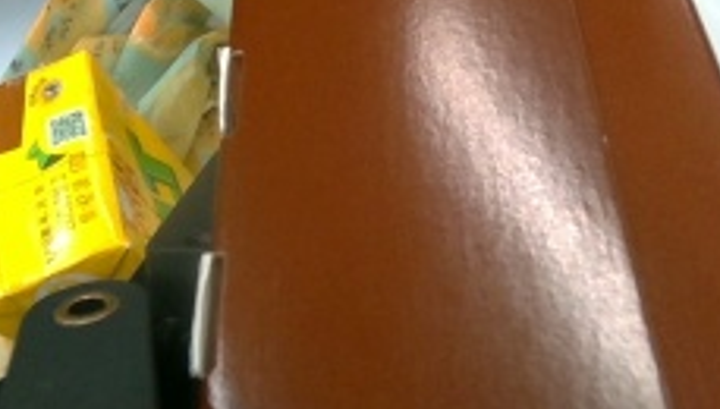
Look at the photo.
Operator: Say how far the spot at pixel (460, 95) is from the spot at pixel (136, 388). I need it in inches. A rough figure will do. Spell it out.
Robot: two inches
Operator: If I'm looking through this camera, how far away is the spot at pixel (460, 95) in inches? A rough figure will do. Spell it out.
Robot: three inches
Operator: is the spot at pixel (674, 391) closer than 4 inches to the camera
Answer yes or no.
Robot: yes
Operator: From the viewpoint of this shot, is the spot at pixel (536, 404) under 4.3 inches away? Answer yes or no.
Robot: yes
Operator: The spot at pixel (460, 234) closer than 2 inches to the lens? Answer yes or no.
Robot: no
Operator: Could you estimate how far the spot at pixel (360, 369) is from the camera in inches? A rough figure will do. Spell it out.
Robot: three inches
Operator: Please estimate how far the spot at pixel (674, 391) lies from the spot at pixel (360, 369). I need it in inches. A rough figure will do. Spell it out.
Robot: one inch
